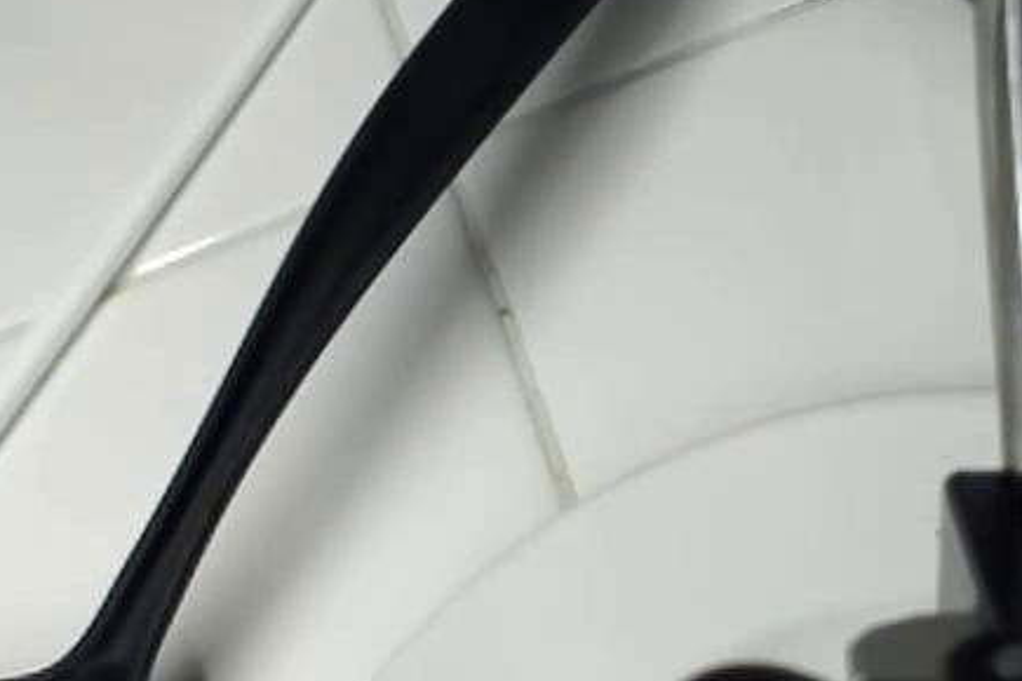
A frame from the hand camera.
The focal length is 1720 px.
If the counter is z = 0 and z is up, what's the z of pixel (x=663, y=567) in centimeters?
Pixel (x=663, y=567) is 1.6 cm above the counter.
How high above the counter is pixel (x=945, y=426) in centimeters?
Relative to the counter, the height of pixel (x=945, y=426) is 2.0 cm.
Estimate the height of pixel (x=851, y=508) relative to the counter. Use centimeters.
Measured up from the counter, pixel (x=851, y=508) is at 1.7 cm.
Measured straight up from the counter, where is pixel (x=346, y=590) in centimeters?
Pixel (x=346, y=590) is 0.0 cm above the counter.
